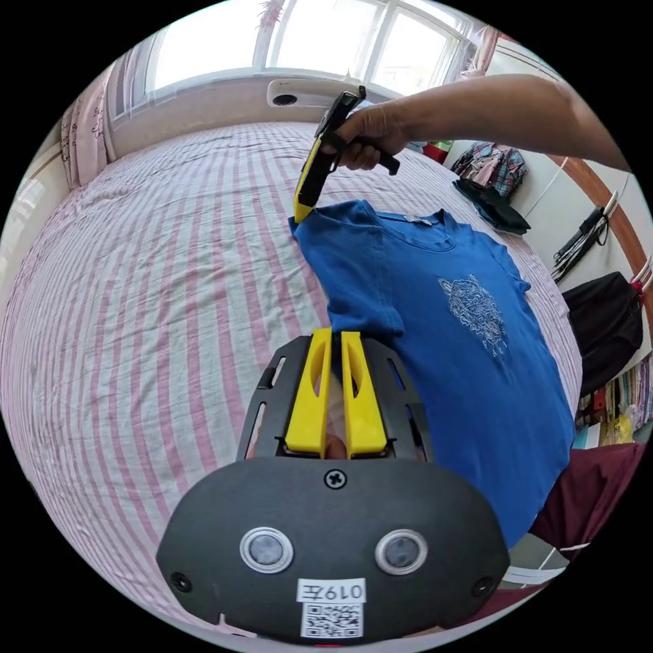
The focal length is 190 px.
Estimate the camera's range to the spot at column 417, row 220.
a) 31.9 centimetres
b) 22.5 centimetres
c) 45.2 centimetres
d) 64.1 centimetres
d

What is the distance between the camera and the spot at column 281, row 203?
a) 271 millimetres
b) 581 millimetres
b

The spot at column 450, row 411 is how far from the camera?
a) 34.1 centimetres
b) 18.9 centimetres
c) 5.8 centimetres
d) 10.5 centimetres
a

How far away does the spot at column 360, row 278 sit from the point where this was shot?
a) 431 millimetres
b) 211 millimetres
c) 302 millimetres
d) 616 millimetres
a

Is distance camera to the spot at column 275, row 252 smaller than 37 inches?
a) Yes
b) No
a

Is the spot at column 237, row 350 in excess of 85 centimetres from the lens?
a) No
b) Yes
a

